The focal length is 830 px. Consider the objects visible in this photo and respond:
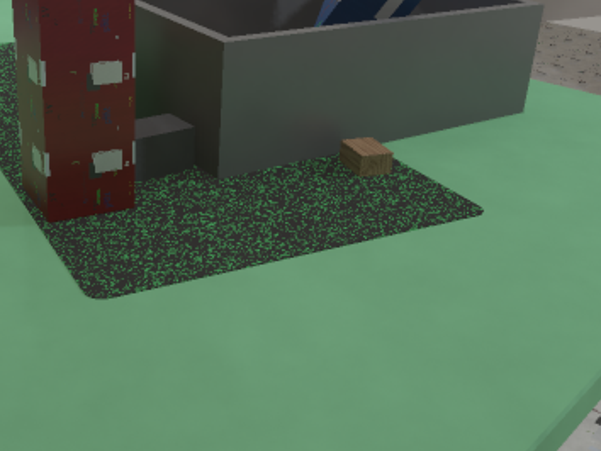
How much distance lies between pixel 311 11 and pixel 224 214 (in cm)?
50.1

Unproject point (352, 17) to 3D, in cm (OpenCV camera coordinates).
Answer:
(5.1, -20.5, 81.9)

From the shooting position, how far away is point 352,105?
30.39 inches

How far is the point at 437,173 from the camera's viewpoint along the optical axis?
76.0 cm

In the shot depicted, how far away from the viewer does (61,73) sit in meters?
0.566

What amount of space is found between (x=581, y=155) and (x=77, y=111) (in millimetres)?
498

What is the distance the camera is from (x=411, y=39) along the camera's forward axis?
78.5cm

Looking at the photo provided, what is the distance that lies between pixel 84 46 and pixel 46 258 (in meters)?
0.150

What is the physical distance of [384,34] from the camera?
761mm

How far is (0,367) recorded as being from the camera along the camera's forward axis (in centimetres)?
45.5

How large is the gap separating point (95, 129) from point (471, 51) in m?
0.417

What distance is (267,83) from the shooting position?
699 mm

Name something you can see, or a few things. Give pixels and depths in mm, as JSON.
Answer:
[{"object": "block", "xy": [162, 146], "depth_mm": 692}, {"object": "box", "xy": [75, 72], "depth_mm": 570}]

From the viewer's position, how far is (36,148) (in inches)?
23.78

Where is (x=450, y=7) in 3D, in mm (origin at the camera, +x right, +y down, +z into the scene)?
(173, -252, 968)
